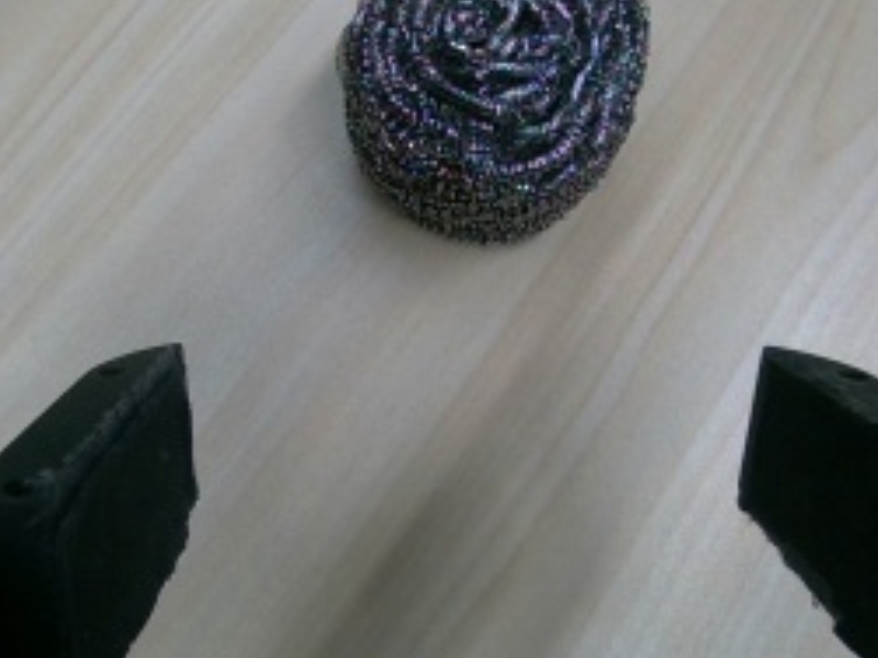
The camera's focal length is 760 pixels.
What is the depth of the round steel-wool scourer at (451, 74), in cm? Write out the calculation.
True span ~ 5.5 cm
Edges: (342, 49), (631, 117)
Span in the image = sqrt((631 - 342)**2 + (117 - 49)**2) = 297 px
Distance from the camera = focal length * true span / span in the image = 760 * 5.5 / 297 = 14.1 cm
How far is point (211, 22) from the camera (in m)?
0.180
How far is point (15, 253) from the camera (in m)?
0.164
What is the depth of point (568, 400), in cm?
15.8
